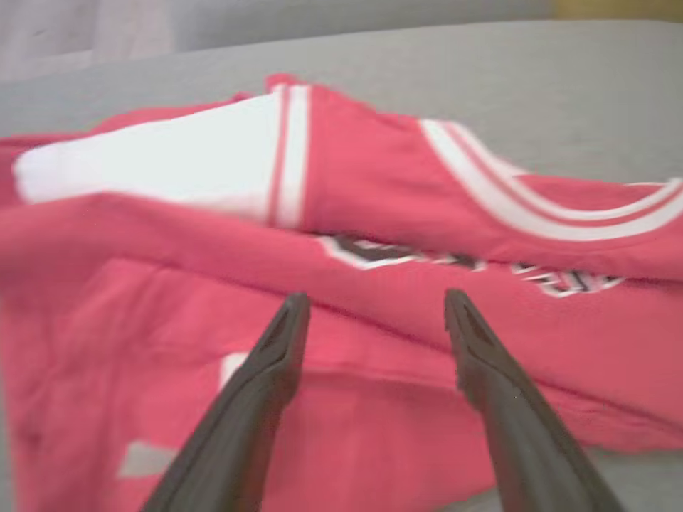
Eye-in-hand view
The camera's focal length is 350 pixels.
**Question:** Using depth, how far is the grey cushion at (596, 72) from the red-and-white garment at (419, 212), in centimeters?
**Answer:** Looks like 24.2 centimeters.

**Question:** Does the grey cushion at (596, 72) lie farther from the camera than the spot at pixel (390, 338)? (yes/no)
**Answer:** Yes

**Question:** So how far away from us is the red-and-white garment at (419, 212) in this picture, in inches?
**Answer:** I'd say 6.2 inches.

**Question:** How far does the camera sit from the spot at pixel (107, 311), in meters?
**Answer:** 0.149 meters.

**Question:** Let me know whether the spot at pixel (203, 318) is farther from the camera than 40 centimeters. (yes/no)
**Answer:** No

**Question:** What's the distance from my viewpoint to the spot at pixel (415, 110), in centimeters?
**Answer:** 23.0 centimeters from the camera.

